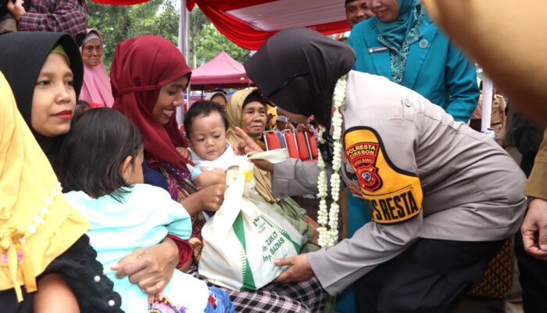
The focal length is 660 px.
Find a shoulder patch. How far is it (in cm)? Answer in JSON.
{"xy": [381, 178], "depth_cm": 165.5}
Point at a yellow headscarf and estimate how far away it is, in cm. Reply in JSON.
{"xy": [234, 138], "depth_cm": 290.9}
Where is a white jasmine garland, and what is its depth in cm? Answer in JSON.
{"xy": [334, 210], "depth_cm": 194.3}
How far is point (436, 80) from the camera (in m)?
2.30
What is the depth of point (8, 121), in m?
1.33
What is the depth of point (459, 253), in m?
1.77
